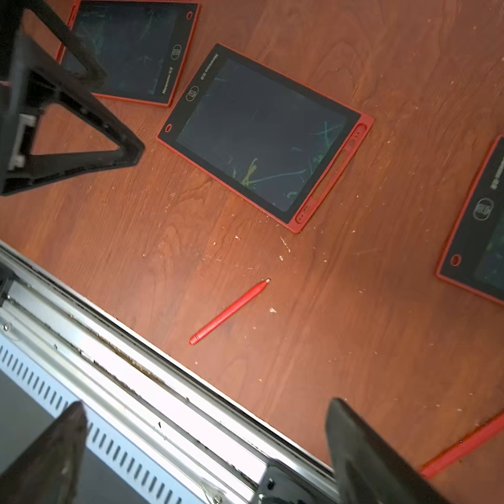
| 3D distance between the brown wooden table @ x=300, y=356 and the slim red plastic stylus @ x=229, y=312 | 0.09 m |
| the red-framed black writing tablet breadth | 0.14 m |
| depth reading for the slim red plastic stylus | 0.33 m |
